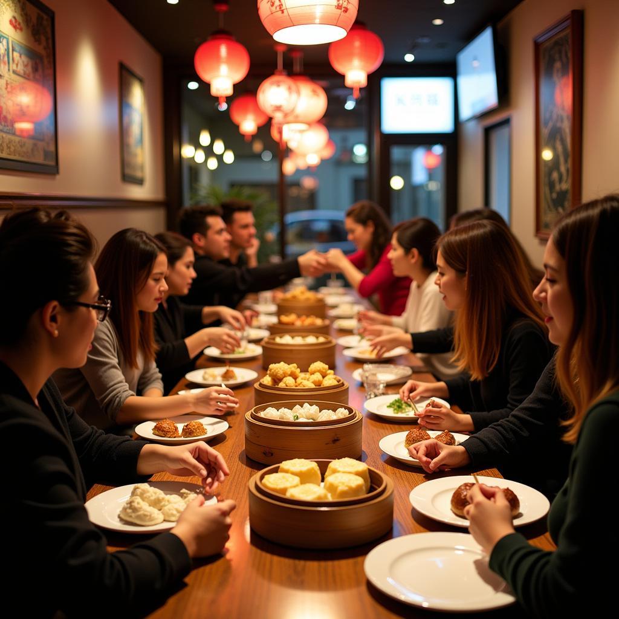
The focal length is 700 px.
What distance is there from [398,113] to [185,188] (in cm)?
263

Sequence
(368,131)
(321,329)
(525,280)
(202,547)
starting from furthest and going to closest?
(368,131)
(321,329)
(525,280)
(202,547)

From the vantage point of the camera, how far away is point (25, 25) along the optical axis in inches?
151

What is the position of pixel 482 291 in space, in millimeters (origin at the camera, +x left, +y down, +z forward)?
(-559, -58, 2275)

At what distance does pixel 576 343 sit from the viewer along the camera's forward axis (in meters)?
1.23

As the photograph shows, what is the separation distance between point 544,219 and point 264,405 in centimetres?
419

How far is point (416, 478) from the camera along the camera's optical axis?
1.73m

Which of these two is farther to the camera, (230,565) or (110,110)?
(110,110)

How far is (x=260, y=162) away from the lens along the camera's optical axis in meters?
10.5

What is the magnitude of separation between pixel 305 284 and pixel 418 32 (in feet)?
8.57

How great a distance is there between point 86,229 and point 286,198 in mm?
7129

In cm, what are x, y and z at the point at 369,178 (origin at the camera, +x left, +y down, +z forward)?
(-71, -156, 837)

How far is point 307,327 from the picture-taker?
3.54 m

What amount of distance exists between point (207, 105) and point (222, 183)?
1.84m

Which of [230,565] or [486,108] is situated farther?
[486,108]

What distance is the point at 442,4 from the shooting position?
574 centimetres

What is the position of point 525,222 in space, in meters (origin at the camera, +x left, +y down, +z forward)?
(-1.86, -0.75, 6.05)

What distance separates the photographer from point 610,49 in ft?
14.2

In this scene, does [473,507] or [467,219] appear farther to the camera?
[467,219]

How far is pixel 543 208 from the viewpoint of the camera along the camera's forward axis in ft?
18.1

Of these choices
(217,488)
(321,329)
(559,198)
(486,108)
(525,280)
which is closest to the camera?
(217,488)

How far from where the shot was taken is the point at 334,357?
3.07 m

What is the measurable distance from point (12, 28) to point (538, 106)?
12.5ft
